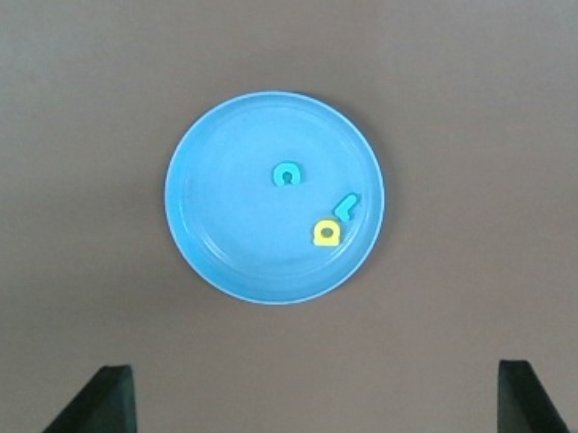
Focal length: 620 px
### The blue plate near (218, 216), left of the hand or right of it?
left

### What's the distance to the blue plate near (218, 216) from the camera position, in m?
0.575

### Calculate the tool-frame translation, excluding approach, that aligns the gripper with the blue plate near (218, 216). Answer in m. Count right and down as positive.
(-0.122, 0.041)

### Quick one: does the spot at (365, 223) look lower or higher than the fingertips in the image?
higher

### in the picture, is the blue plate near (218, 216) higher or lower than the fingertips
higher

